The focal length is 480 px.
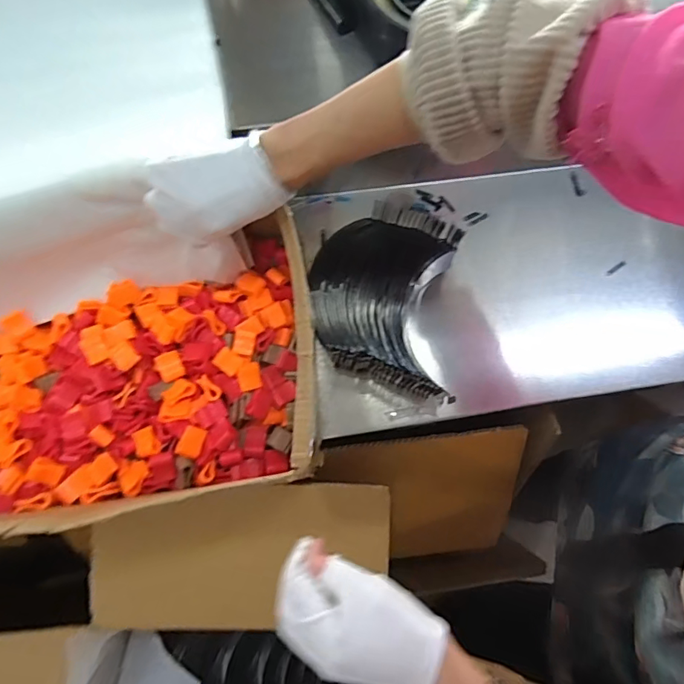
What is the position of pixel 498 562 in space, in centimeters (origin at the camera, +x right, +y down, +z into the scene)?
(25.3, 34.7, 78.2)

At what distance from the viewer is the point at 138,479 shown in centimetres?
49.1

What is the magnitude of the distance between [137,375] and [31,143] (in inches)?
9.65

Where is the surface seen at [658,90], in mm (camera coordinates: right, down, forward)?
(161, -128, 221)

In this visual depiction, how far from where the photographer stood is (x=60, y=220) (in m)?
0.448

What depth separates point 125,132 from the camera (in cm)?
48.5

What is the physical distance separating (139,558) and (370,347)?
1.043 ft

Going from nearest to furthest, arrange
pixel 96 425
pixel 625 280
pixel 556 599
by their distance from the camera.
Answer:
1. pixel 96 425
2. pixel 625 280
3. pixel 556 599

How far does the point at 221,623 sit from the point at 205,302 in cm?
34.5

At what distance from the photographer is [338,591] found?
0.354 m

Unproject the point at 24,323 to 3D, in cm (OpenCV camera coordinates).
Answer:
(-31.7, -2.2, 52.3)

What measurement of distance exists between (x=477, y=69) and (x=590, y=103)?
0.251 feet

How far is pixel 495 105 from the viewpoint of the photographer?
29.4cm

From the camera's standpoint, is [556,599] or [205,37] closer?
[205,37]

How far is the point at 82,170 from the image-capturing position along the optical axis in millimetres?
487

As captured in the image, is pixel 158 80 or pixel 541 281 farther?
pixel 541 281

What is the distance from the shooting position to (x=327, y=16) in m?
0.497

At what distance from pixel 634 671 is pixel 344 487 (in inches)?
13.47

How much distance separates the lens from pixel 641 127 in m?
0.232

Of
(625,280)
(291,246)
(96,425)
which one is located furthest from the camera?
(625,280)

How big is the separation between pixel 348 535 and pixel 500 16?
1.617 feet

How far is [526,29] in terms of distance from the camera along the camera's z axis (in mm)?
261

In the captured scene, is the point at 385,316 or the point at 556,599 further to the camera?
the point at 556,599
